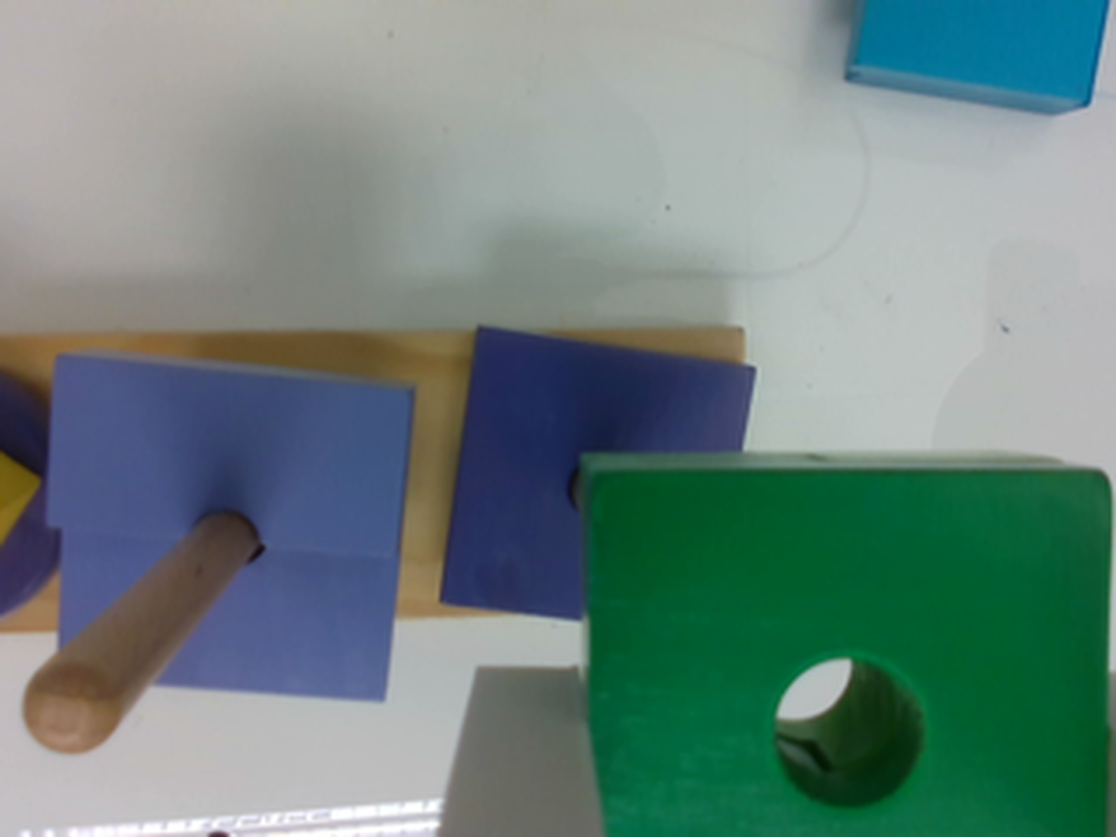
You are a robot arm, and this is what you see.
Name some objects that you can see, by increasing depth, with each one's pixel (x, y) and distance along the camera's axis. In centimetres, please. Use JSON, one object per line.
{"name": "blue block", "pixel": [141, 448], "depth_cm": 23.3}
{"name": "yellow block", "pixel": [19, 483], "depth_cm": 27.2}
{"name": "purple round block", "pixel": [29, 552], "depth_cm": 28.9}
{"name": "purple square block", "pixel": [535, 406], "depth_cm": 29.5}
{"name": "blue block", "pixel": [1013, 54], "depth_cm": 30.4}

